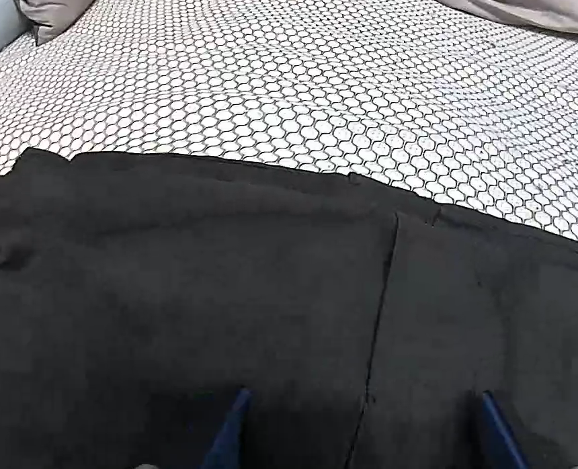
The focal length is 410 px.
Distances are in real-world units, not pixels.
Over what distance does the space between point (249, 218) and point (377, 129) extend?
0.119 m

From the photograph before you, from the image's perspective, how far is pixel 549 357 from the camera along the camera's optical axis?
128mm

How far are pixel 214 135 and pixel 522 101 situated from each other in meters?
0.230

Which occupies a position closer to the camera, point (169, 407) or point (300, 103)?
point (169, 407)

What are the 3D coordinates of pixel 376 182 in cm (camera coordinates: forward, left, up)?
(19.8, -4.1, 2.5)

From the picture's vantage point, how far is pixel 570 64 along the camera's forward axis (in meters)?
0.348

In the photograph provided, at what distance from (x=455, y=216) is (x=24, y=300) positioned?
0.190m

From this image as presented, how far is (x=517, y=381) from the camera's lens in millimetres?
122

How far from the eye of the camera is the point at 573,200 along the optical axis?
0.210 meters

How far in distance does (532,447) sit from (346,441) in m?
0.056

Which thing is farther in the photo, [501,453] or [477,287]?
[477,287]

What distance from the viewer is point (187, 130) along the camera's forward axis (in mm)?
255

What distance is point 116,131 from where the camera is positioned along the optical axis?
259mm

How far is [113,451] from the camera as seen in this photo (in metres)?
0.109

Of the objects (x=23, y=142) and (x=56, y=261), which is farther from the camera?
(x=23, y=142)

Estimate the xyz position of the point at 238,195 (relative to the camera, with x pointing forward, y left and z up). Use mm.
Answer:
(182, 22, 17)

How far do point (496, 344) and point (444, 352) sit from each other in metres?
0.021

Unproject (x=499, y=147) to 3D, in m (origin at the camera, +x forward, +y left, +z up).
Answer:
(0.240, -0.129, 0.059)

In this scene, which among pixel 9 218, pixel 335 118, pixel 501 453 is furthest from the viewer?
pixel 335 118

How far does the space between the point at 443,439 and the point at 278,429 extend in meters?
0.050

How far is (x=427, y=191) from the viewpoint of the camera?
212 mm

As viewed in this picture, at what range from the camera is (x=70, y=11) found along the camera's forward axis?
1.381 feet

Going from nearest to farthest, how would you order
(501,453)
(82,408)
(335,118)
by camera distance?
1. (501,453)
2. (82,408)
3. (335,118)
